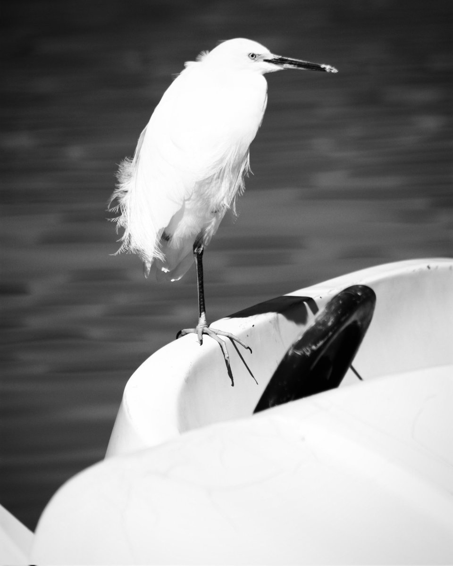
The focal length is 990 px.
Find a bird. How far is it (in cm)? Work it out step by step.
Location: (196, 162)
Edges: (178, 337), (241, 37)
Apparent span = sqrt((241 - 178)**2 + (337 - 37)**2) = 307 px
Physical span ~ 36.0 cm
Distance = focal length * physical span / apparent span = 990 * 36.0 / 307 = 116.1 cm
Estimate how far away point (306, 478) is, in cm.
69.2
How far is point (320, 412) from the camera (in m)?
0.721
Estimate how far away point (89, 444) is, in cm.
160.8
